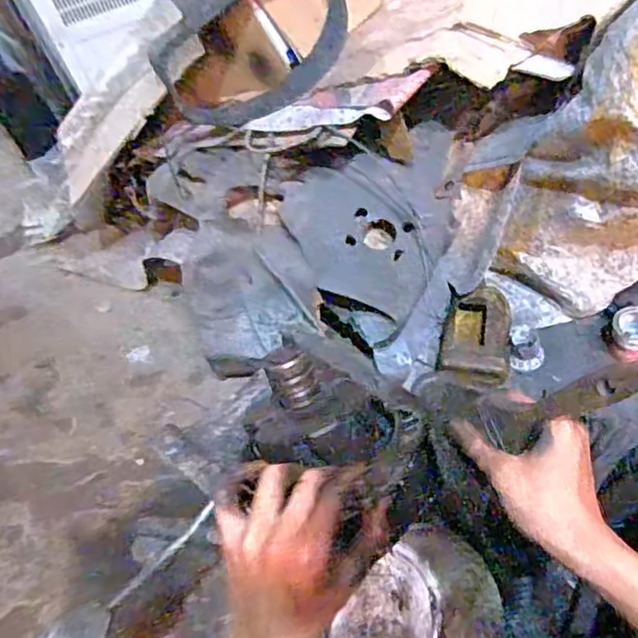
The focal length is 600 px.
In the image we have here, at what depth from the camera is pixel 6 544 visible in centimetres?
99.7

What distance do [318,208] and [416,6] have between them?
0.449 meters

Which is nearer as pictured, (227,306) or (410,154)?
(410,154)

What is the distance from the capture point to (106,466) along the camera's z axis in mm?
1045

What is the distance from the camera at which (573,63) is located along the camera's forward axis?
819mm

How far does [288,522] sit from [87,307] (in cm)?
105.7

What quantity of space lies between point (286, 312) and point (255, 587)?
26.50 inches

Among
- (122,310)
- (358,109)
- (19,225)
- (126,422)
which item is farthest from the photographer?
(19,225)

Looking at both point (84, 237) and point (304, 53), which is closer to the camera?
point (304, 53)

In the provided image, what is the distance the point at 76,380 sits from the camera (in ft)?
3.952

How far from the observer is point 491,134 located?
3.062 feet

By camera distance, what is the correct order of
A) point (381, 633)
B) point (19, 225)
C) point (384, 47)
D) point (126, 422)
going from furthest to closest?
point (19, 225) > point (126, 422) > point (384, 47) > point (381, 633)

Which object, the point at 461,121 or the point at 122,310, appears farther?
the point at 122,310

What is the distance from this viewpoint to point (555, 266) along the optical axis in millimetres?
953

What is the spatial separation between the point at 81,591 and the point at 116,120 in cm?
80.6

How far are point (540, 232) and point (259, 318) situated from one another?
480 millimetres

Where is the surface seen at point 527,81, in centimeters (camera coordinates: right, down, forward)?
(31.3, -34.9, 87.2)

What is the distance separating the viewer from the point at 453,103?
932mm

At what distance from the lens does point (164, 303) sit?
1312 millimetres

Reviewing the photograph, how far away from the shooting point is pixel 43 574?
942 mm

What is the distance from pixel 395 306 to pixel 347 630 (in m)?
0.540

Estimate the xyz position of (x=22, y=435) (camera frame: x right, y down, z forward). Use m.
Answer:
(-0.488, 0.210, 1.148)

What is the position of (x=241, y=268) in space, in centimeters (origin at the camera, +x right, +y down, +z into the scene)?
(-11.2, -7.6, 103.2)
